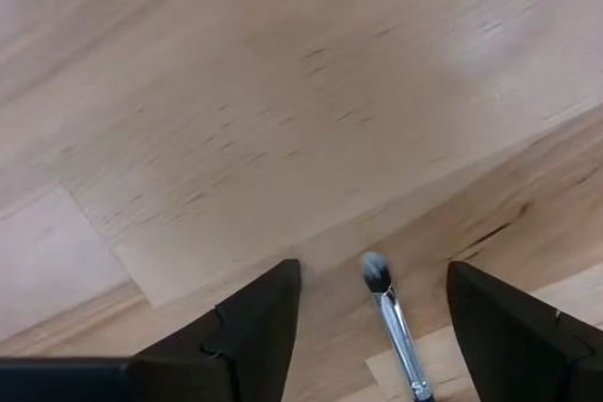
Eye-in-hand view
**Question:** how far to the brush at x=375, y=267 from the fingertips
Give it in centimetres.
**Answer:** 1.1 centimetres

